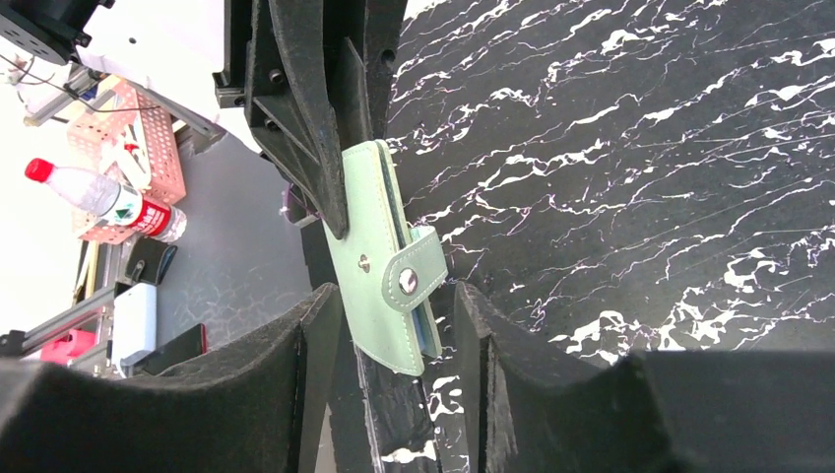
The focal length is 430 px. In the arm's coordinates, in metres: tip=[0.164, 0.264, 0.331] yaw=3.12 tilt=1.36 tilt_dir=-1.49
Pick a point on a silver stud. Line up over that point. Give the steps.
Silver stud: at (407, 280)
Spot straight below the gripper: (551, 392)
Gap right in the image ~ -0.008 m
Gap up in the image ~ 0.016 m
Image right, in the arm's axes = (cos(yaw), sin(yaw)) = (cos(3.12), sin(3.12)) = (-1.000, 0.022)
Image up, in the arm's axes = (-sin(yaw), cos(yaw)) = (-0.022, -1.000)
Move = gap right * image right + gap up * image up = -0.008 * (-1.000, 0.022) + 0.016 * (-0.022, -1.000) = (0.008, -0.016) m
Goal = tip + move = (0.164, 0.264) + (0.008, -0.016) = (0.172, 0.248) m
Length of the move = sqrt(0.008**2 + (-0.016)**2) = 0.018 m
Lined up before the move (within 0.02 m)? 0.018 < 0.02, so yes
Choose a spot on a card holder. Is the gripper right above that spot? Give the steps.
Card holder: at (390, 261)
Spot straight below the gripper: (551, 392)
Gap right in the image ~ -0.011 m
Gap up in the image ~ 0.021 m
Image right, in the arm's axes = (cos(yaw), sin(yaw)) = (cos(3.12), sin(3.12)) = (-1.000, 0.022)
Image up, in the arm's axes = (-sin(yaw), cos(yaw)) = (-0.022, -1.000)
Move = gap right * image right + gap up * image up = -0.011 * (-1.000, 0.022) + 0.021 * (-0.022, -1.000) = (0.011, -0.021) m
Goal = tip + move = (0.164, 0.264) + (0.011, -0.021) = (0.175, 0.243) m
Length of the move = sqrt(0.011**2 + (-0.021)**2) = 0.024 m
Lined up (within 0.02 m)? 0.024 >= 0.02, so no
